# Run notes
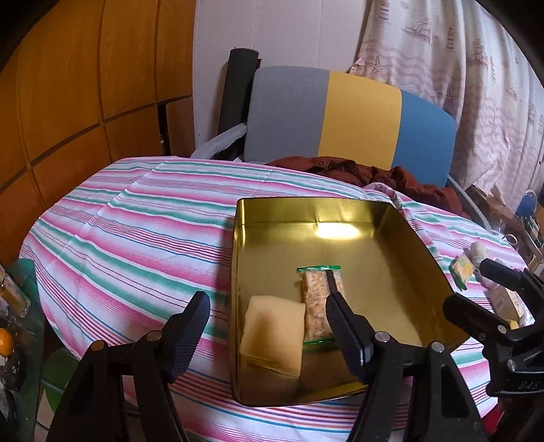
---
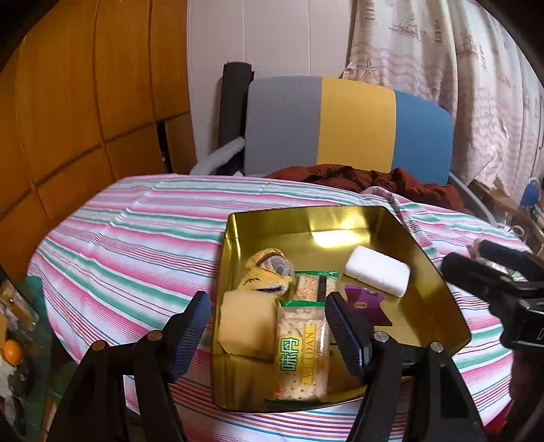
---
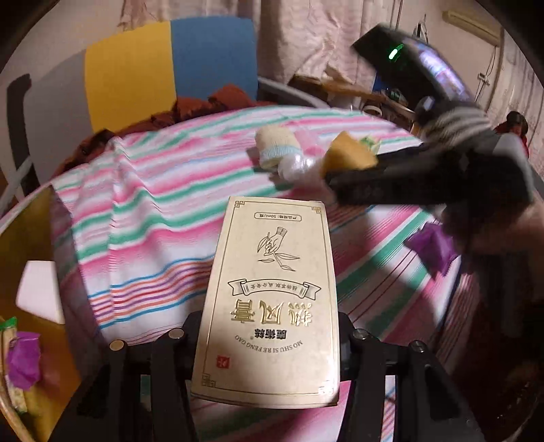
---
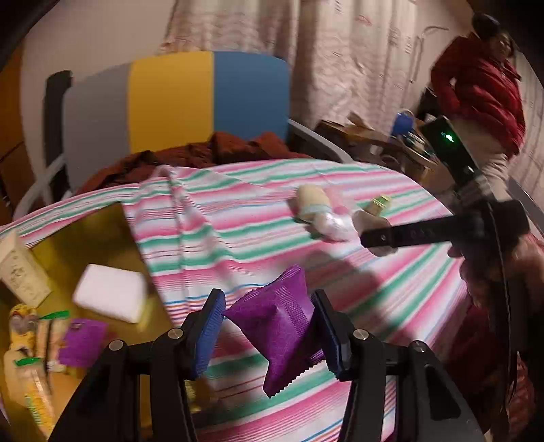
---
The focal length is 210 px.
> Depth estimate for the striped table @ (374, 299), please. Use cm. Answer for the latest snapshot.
24.3 centimeters
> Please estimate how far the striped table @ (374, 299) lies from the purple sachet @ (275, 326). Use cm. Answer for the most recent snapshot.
20.2 centimeters
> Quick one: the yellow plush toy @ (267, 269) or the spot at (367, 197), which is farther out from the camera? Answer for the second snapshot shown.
The spot at (367, 197)
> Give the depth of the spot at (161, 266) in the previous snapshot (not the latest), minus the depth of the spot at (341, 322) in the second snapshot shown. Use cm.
6.7 centimeters
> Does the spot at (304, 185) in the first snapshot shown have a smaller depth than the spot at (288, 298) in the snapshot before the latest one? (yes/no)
No
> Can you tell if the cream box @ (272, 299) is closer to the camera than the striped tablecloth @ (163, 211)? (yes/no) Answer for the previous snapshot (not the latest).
Yes
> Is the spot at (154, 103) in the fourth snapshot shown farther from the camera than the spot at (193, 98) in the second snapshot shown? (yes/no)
No
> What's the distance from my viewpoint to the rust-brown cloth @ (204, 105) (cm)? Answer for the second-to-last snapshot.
40.7 centimeters
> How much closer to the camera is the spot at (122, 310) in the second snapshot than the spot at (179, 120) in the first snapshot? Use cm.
84.1 centimeters
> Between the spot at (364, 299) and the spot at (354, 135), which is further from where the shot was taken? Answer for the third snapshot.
The spot at (354, 135)
